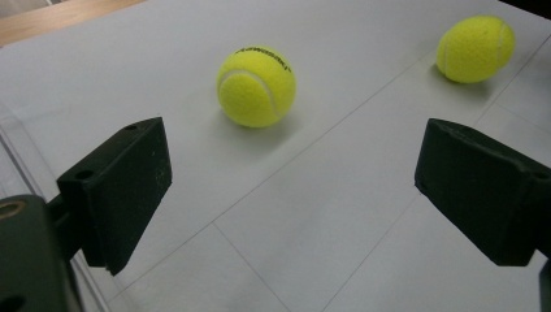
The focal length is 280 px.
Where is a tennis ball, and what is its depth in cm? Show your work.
Location: (257, 85)
Endpoints: (256, 47), (256, 126)
Size in pixels = 126 - 47 = 79 px
Real size ~ 6.0 cm
Distance from the camera = focal length * real size / size in pixels = 280 * 6.0 / 79 = 21.3 cm
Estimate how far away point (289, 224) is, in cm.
20.2
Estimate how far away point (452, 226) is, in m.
0.21
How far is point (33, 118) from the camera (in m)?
0.23
